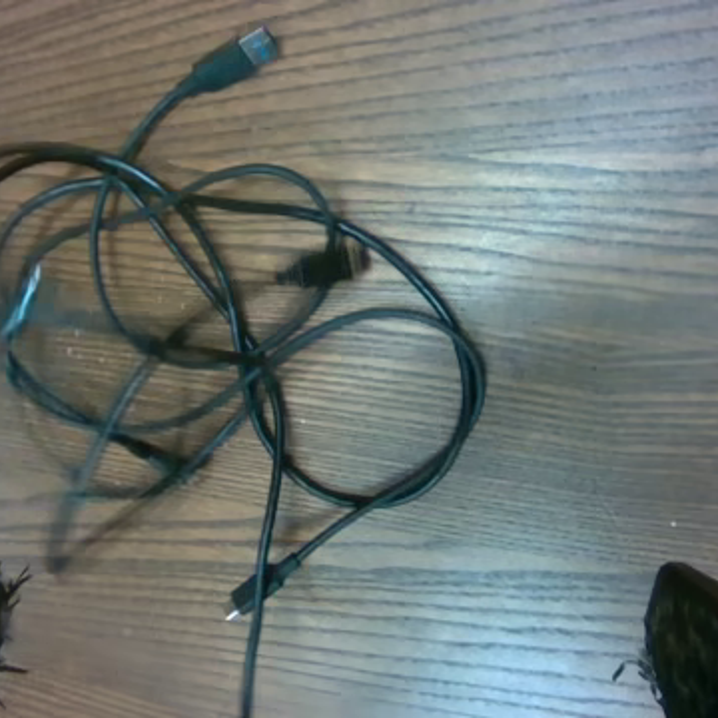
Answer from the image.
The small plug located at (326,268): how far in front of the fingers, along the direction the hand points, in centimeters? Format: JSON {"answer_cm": 20.3}
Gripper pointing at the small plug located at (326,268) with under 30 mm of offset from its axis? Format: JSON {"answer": true}
